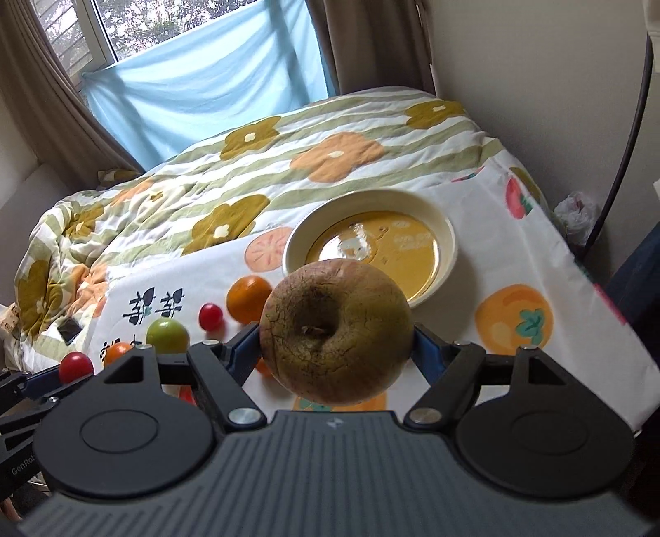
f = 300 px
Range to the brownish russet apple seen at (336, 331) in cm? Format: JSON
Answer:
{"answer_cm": 11.1}
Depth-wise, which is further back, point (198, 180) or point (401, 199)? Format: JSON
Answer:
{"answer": "point (198, 180)"}
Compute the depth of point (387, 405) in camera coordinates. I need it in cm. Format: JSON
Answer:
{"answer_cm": 24.9}
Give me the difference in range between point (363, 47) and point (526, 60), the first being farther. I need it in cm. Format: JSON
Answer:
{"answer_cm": 56.1}
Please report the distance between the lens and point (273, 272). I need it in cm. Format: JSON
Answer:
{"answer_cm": 39.3}
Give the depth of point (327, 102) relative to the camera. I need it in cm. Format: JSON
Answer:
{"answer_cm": 120.5}
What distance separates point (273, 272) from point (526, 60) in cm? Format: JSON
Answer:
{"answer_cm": 93.7}
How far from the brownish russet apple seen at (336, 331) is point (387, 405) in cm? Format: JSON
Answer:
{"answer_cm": 18.0}
